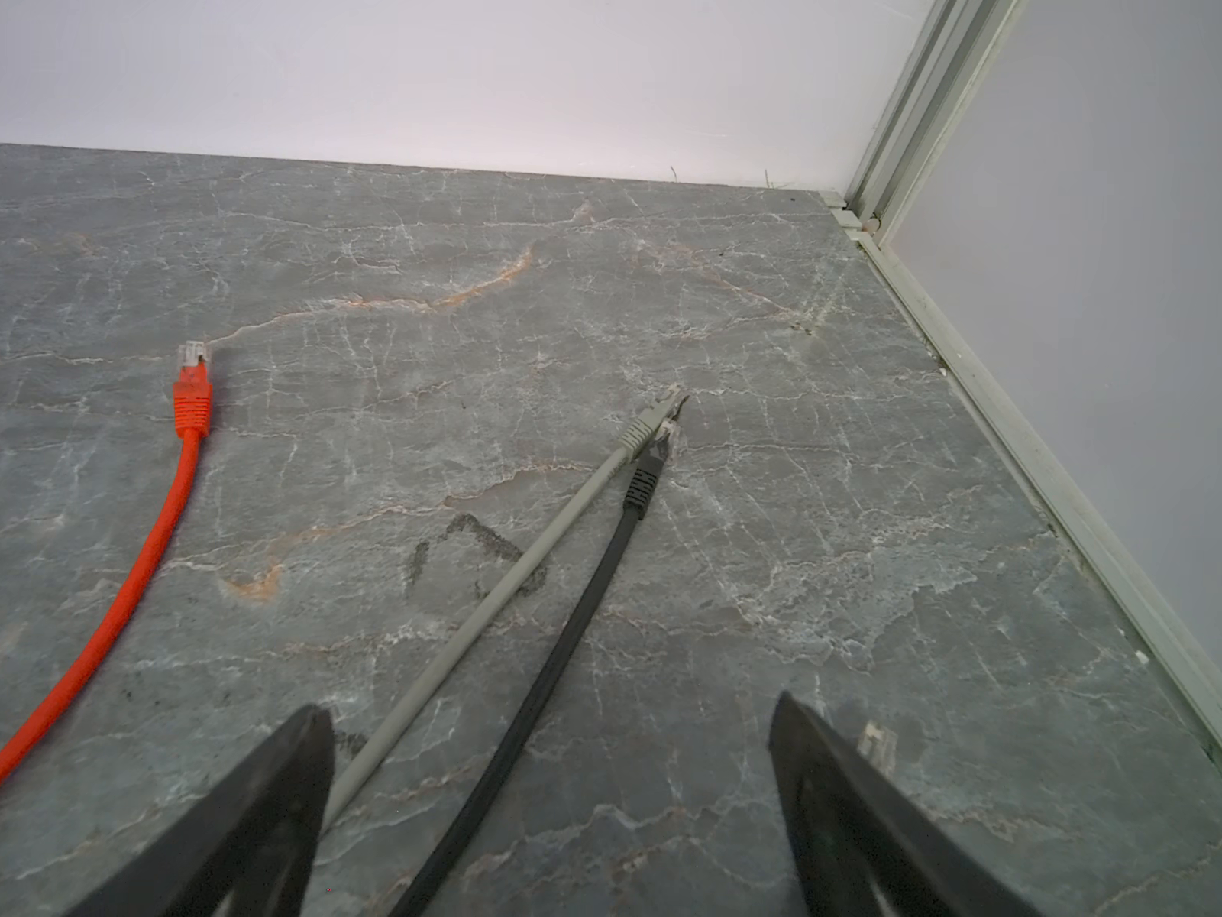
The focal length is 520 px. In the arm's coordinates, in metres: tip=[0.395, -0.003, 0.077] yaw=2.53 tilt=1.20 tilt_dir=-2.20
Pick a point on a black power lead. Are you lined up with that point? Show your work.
Black power lead: pixel (450, 848)
Spot straight below the gripper: (539, 801)
Offset right in the image ≈ -0.023 m
Offset up in the image ≈ -0.010 m
Image right, in the arm's axes = (cos(yaw), sin(yaw)) = (cos(2.53), sin(2.53)) = (-0.819, 0.574)
Image up, in the arm's axes = (-sin(yaw), cos(yaw)) = (-0.574, -0.819)
Move = offset right · image right + offset up · image up = -0.023 · (-0.819, 0.574) + (-0.010) · (-0.574, -0.819) = (0.025, -0.005) m
New position = tip + move = (0.395, -0.003) + (0.025, -0.005) = (0.420, -0.008) m
Length of the move = √(0.025² + (-0.005)²) = 0.025 m
Lined up (within 0.02 m)? 0.025 ≥ 0.02, so no
